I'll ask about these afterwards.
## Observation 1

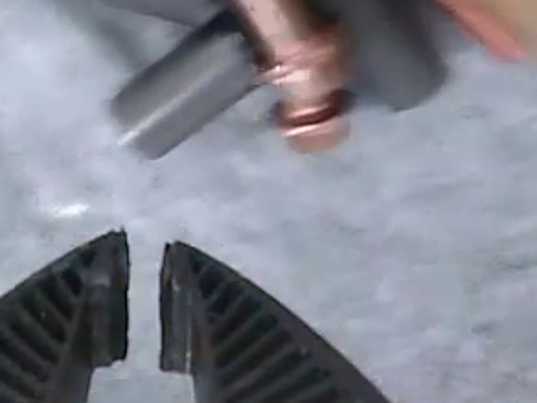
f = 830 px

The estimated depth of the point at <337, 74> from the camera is 171 millimeters.
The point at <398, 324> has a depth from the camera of 230 millimeters.
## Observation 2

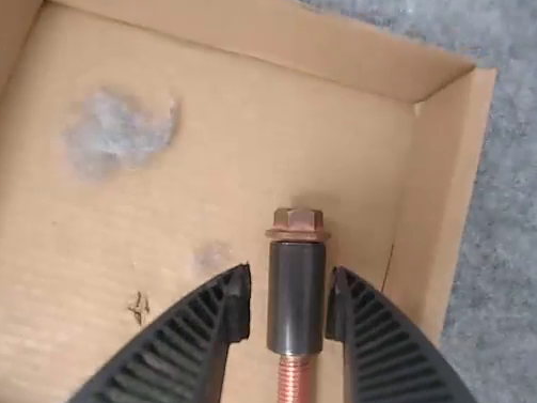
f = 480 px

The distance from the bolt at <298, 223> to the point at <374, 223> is 39 millimeters.
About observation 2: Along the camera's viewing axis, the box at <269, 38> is 150 millimeters out.
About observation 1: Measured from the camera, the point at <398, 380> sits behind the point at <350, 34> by 72 millimeters.
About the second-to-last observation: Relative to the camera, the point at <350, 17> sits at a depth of 167 millimeters.
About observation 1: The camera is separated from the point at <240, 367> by 107 millimeters.
